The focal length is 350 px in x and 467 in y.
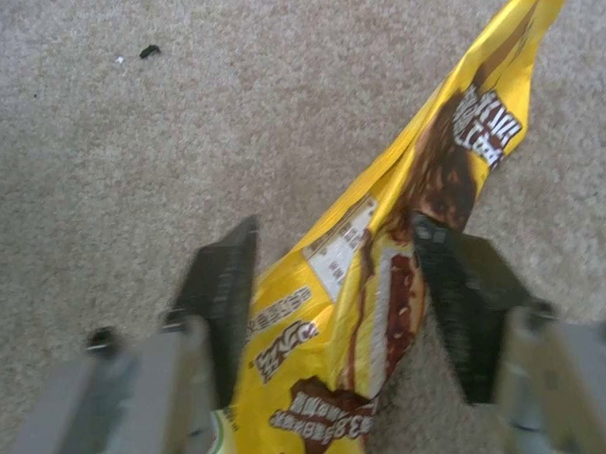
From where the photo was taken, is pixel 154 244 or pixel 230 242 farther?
pixel 154 244

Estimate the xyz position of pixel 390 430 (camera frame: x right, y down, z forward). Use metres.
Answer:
(0.033, 0.058, 0.131)

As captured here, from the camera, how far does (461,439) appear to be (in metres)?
0.128

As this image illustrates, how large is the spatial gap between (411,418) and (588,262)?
0.090 m

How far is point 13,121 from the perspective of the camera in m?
0.202

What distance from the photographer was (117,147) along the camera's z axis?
18.9cm

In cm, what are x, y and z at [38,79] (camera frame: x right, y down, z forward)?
(-15.9, -6.7, 21.2)

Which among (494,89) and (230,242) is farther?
(494,89)

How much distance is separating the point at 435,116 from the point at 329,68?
0.298ft

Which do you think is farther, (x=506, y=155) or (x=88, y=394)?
(x=506, y=155)

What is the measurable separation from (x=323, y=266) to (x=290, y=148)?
6.3 centimetres

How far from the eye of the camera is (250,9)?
0.216 metres

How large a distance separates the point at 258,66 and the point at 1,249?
147 mm

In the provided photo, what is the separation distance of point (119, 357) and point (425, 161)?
4.15 inches

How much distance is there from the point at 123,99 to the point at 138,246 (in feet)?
0.239

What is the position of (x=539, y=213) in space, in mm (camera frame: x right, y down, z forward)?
(104, -4, 152)

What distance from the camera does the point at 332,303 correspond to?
4.98 inches

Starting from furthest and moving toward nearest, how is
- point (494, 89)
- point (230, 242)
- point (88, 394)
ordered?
point (494, 89), point (230, 242), point (88, 394)

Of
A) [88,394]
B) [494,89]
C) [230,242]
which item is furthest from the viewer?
[494,89]

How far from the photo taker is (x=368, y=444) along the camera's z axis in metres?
0.130

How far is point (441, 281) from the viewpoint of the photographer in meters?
0.098

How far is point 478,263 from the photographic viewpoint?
9.0 centimetres

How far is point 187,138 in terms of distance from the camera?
187 millimetres
